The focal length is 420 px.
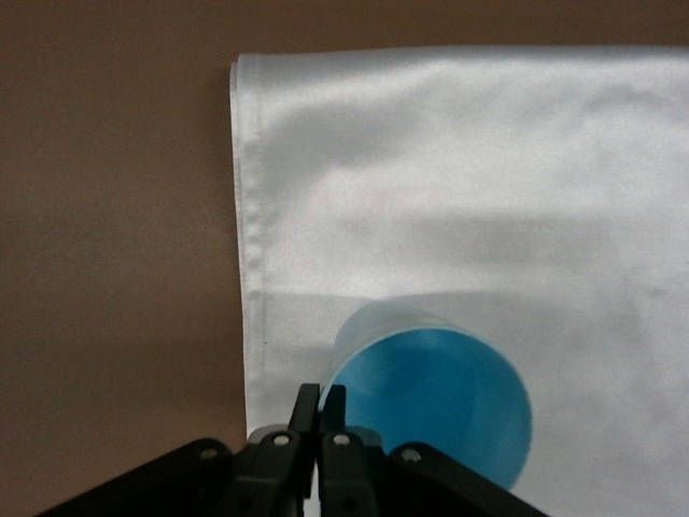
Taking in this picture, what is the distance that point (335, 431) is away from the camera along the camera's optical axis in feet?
0.418

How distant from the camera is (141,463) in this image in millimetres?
240

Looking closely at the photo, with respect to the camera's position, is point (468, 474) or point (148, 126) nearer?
point (468, 474)

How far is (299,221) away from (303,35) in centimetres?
10.4

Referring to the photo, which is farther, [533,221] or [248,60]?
[533,221]

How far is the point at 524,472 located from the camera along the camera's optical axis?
0.249 m

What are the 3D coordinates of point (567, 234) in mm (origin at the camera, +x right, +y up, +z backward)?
(129, 17, -244)

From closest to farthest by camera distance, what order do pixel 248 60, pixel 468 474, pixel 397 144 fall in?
pixel 468 474
pixel 248 60
pixel 397 144

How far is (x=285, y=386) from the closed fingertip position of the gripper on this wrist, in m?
0.079

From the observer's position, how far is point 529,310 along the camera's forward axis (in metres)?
0.246

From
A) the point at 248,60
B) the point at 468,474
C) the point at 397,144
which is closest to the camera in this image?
the point at 468,474

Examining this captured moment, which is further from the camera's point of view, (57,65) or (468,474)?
(57,65)

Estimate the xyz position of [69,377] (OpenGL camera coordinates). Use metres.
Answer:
(-0.158, -0.065, -0.234)

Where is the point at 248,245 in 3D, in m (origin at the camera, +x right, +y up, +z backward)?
(-0.054, 0.010, -0.228)

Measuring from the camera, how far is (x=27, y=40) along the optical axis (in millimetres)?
223

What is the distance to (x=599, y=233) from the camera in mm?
245

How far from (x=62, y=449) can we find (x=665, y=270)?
36.9cm

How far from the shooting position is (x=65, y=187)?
22.8 cm

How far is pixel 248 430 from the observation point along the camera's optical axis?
24.1cm

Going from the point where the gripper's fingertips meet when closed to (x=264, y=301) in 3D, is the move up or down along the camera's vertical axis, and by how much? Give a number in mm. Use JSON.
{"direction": "up", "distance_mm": 41}

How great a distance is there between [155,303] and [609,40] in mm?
303

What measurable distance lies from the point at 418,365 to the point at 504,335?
0.057 meters

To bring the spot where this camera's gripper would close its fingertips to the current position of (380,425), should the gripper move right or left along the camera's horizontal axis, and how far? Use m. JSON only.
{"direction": "right", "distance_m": 0.028}

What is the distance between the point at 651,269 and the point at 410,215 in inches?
5.95

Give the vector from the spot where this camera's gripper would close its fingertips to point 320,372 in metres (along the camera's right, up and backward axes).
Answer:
(-0.005, 0.000, -0.075)

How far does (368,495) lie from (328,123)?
0.180 meters

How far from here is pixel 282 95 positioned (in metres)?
0.210
